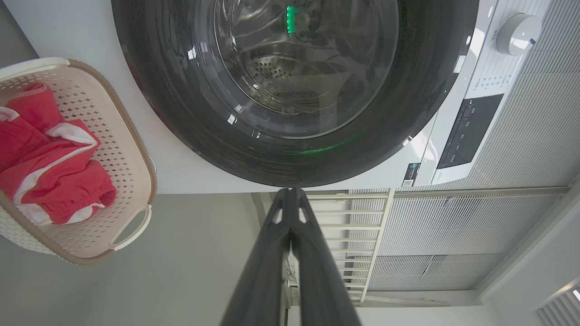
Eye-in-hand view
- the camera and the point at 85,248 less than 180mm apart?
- No
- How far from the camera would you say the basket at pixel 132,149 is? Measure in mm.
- 462mm
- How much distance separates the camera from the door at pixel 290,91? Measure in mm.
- 430mm
